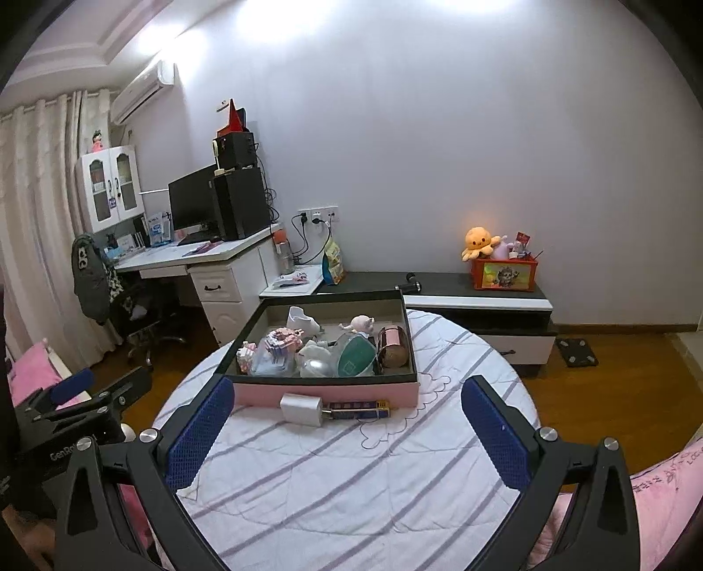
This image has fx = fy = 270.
**Question:** How far from the camera would you say the spot at pixel [242, 175] is?
**Answer:** 1.2 m

**Question:** Please compute the straight-line distance between the spot at pixel [129, 204] and the spot at pixel [237, 392].
**Answer:** 2.4 m

**Question:** How far from the camera would you say the spot at pixel [409, 256] is?
**Answer:** 1.5 m

**Question:** Next, the distance between the spot at pixel [538, 216] and the spot at pixel [242, 175].
**Answer:** 1.6 m

